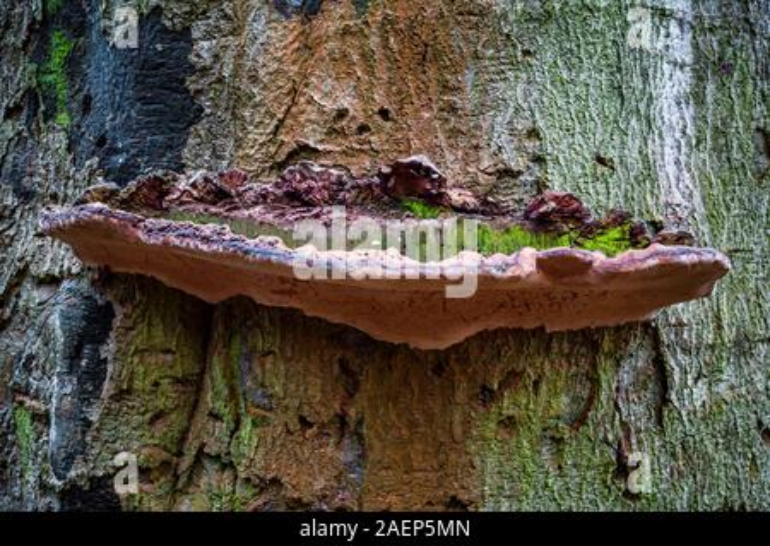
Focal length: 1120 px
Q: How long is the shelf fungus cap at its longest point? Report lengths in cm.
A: Around 30.0 cm.
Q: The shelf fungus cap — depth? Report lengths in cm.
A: Around 46.4 cm.
